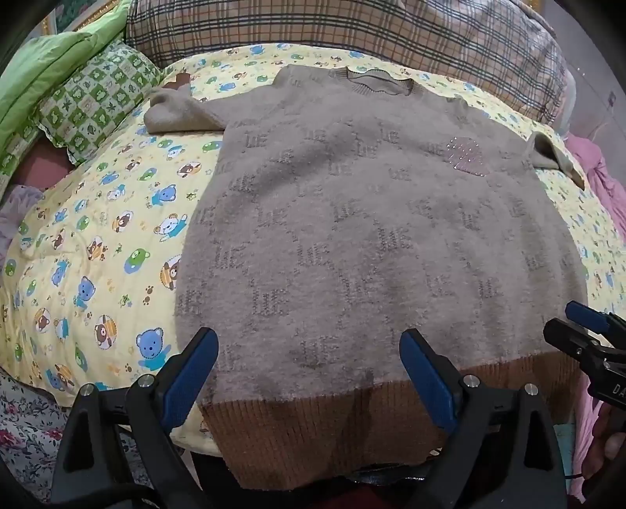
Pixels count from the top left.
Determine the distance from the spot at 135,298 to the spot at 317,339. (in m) 0.161 m
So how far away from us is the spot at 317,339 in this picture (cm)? 15.1 cm
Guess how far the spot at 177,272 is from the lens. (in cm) 17.9 cm
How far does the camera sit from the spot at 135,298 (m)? 0.172 m
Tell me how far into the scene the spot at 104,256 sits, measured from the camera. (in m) 0.193 m
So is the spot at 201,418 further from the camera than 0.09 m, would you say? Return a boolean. true
